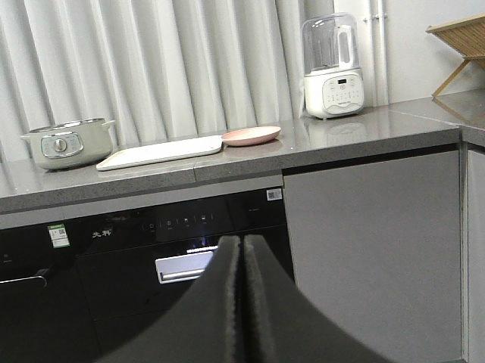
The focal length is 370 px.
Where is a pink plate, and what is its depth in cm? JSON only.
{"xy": [261, 134], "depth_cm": 123.0}
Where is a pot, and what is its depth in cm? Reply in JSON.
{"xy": [74, 143], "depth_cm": 118.4}
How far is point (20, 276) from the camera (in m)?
1.053
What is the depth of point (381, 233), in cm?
103.6
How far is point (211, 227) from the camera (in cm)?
103.4
